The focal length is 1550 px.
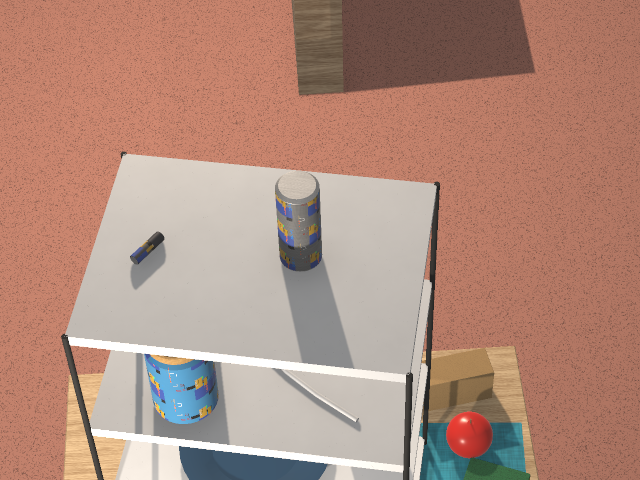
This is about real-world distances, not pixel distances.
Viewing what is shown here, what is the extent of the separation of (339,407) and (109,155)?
6.925 feet

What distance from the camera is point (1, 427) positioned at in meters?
3.473

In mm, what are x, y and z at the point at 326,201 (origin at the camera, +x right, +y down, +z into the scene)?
(8, -49, 1993)

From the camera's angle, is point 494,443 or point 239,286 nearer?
point 239,286

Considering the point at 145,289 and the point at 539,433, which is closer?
the point at 145,289

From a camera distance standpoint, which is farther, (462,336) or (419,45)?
(419,45)

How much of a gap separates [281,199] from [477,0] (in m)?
2.653

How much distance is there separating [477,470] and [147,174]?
0.750 metres

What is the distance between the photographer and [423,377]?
229.8cm

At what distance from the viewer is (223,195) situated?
2.005 metres

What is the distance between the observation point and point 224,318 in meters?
1.876

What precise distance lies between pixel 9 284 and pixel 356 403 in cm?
188.6

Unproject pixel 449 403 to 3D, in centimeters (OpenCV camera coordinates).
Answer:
(21.0, 26.5, 251.4)

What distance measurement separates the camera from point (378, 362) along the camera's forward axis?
1828 mm

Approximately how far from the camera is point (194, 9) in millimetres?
4361

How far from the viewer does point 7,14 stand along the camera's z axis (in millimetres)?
4367

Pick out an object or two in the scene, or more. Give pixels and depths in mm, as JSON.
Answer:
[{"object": "box", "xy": [460, 379], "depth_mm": 2469}, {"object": "can", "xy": [299, 220], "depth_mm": 1841}]

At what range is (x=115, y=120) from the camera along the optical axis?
4086 millimetres
